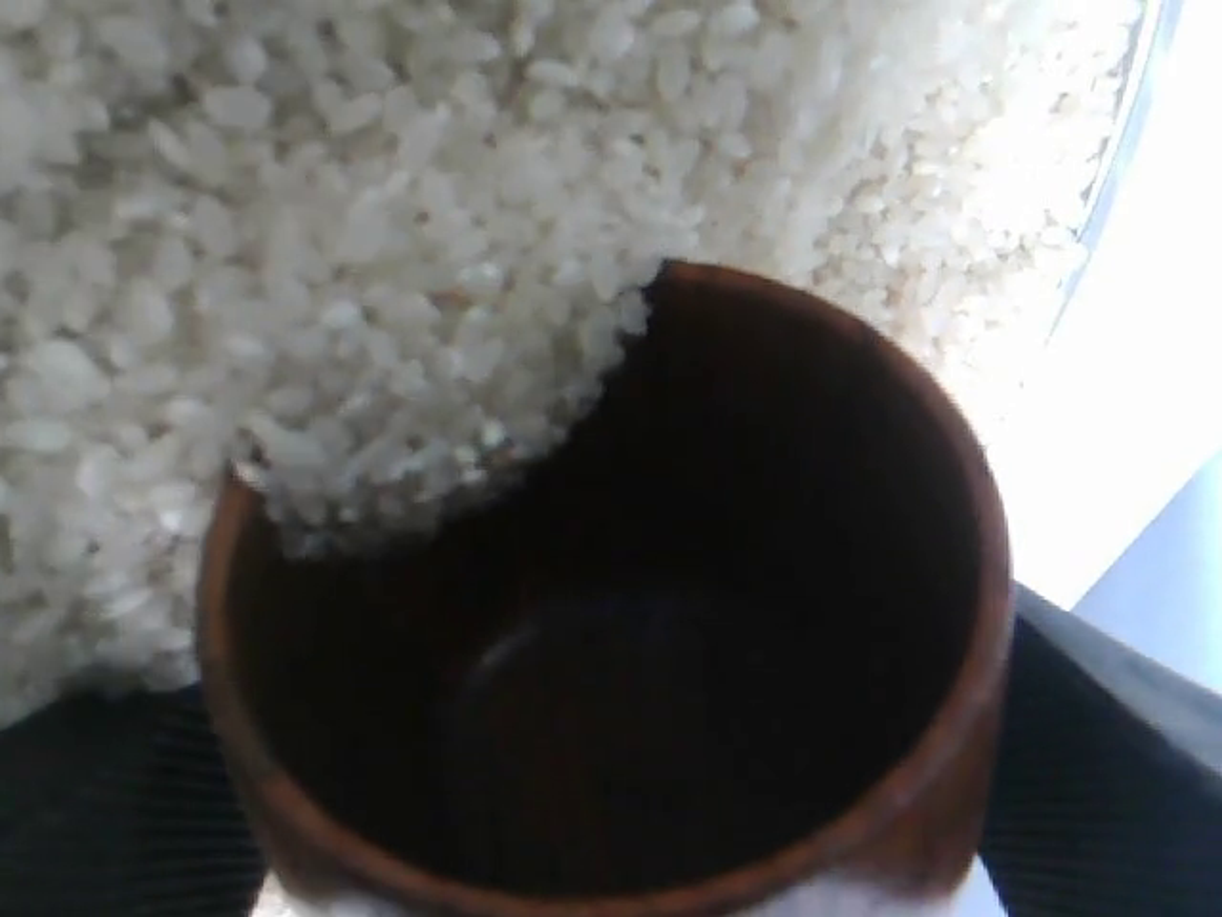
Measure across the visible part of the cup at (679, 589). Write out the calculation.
Physical size ≈ 7.0 cm
Endpoints: (199, 589), (1011, 589)
Apparent size = 1011 − 199 = 812 px
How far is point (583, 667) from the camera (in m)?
0.127
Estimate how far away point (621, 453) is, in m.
0.117
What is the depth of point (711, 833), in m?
0.118
